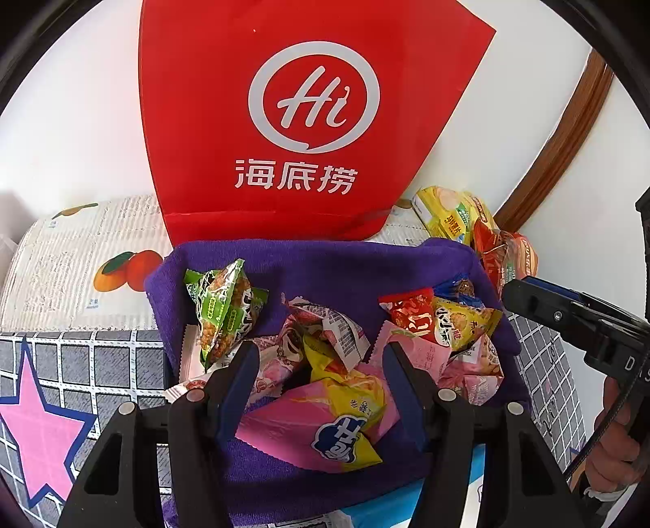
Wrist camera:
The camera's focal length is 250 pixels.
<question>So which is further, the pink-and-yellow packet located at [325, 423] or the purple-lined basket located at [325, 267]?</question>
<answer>The purple-lined basket.</answer>
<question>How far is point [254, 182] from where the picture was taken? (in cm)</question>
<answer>Approximately 18 centimeters.</answer>
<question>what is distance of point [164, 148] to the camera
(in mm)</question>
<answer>Approximately 127 millimeters.</answer>
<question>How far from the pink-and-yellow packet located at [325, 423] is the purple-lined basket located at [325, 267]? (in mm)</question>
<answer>Approximately 139 millimeters.</answer>
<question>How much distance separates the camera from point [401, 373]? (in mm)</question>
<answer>Approximately 92 millimeters.</answer>
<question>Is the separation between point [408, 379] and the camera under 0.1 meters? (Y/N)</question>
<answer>Y.</answer>
